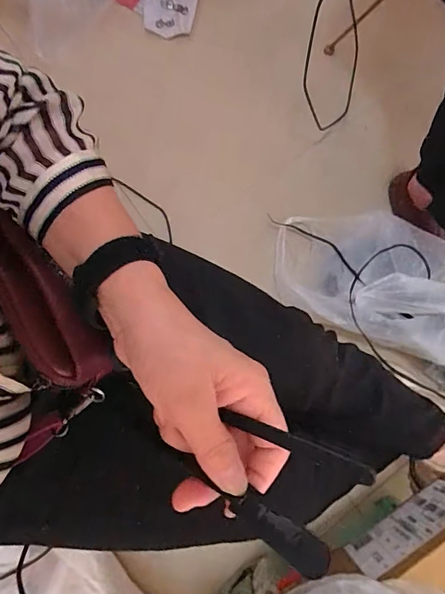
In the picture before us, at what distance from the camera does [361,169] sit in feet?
3.79

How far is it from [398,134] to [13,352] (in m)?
1.06

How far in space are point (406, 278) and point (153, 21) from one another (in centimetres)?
72.2

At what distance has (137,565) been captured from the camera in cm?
71.9

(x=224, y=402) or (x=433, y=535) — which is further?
(x=433, y=535)

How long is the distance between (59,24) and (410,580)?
1186 mm

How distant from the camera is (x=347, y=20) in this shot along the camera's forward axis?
0.85 meters

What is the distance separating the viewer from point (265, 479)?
0.791ft

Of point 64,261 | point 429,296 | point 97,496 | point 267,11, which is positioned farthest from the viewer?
point 267,11

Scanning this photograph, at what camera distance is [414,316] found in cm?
74.2

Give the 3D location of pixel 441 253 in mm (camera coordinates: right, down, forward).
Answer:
(386, -79, 769)

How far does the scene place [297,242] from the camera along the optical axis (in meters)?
0.83

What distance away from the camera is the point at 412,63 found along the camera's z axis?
927 millimetres

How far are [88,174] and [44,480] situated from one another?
32.3cm

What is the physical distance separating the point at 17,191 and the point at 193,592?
692 millimetres

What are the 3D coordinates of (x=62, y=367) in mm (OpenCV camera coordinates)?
(-117, 50, 303)

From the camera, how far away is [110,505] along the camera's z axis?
0.43m

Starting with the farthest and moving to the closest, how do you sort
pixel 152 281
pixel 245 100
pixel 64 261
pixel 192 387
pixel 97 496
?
pixel 245 100 → pixel 97 496 → pixel 64 261 → pixel 152 281 → pixel 192 387

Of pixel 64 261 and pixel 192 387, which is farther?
pixel 64 261

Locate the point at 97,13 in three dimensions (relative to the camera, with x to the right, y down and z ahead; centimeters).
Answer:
(-28.0, -63.3, 89.2)

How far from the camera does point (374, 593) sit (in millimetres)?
399

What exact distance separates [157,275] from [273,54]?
102.7 centimetres
